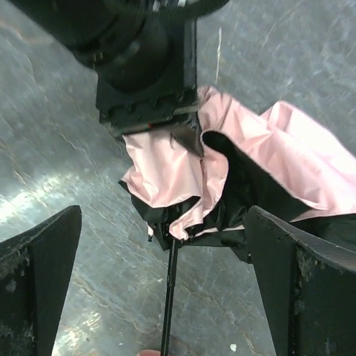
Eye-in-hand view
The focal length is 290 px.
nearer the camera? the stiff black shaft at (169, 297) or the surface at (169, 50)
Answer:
surface at (169, 50)
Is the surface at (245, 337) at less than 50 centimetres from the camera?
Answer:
Yep
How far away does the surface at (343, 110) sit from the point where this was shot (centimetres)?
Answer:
35
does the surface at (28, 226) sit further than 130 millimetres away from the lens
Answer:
Yep
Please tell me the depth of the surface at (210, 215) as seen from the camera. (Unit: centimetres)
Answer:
27
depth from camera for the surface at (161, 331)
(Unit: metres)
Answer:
0.27
